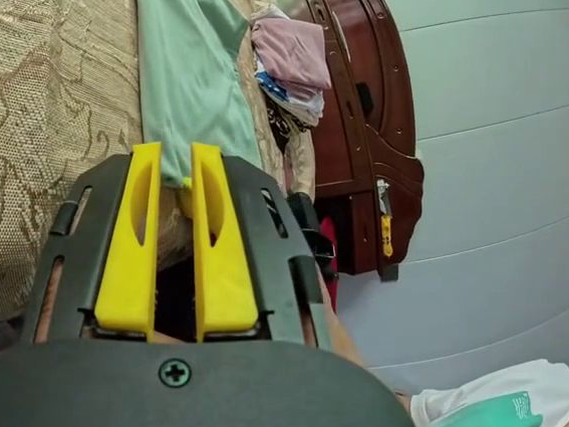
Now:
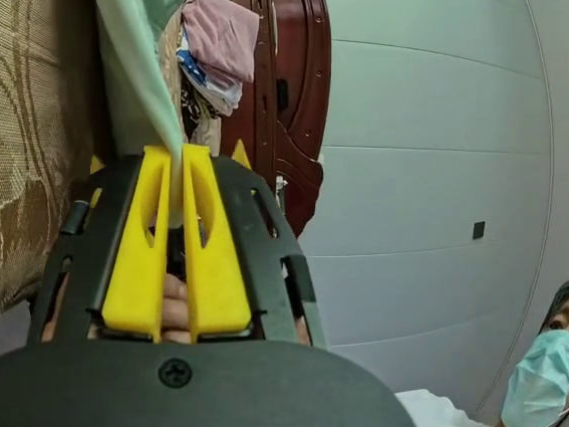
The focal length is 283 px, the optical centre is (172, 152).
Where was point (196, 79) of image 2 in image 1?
[277, 96]
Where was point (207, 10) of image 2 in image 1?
[273, 32]
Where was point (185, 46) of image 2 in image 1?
[261, 69]
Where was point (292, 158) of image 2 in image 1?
[389, 159]
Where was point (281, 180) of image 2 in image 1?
[382, 183]
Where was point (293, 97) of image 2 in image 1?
[377, 99]
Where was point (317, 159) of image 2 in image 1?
[414, 155]
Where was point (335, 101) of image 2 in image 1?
[418, 93]
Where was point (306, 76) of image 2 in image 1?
[384, 75]
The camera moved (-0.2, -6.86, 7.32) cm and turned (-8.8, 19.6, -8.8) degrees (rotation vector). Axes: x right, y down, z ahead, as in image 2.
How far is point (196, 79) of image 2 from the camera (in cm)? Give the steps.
Match in image 1: (277, 96)
Lens distortion: small
Corrected for the turn = (277, 96) rotated by (8.8, -19.6, 8.8) degrees = (188, 64)
Shift in y = 64 - 79 = -15 px
Pixels from centre = 64 - 152 = -88 px
Depth = (focal length · move down - pixels from centre · move ahead) / shift = (283 · (-6.86) - (-88) · 7.32) / (-15) = (-1941.38 - (-644.16)) / (-15) = -1297.22 / (-15) = 86.5 cm
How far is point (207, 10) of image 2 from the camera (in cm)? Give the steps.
Match in image 1: (273, 32)
Lens distortion: too large to triangulate
Estimated depth ≈ 84.9 cm
